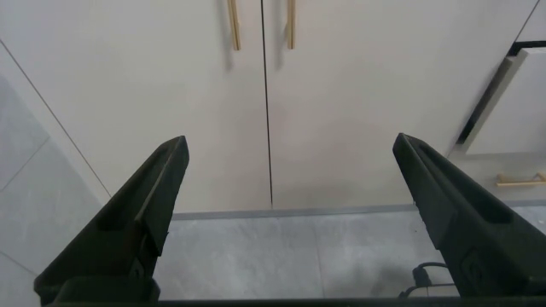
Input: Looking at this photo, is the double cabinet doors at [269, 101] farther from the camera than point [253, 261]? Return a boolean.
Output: false
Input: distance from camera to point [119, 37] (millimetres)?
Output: 429 mm
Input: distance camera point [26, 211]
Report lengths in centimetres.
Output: 51.1 cm
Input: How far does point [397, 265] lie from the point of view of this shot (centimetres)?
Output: 74.7 cm
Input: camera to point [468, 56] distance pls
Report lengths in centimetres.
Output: 47.0 cm
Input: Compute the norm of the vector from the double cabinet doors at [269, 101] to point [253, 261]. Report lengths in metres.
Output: 0.468 m
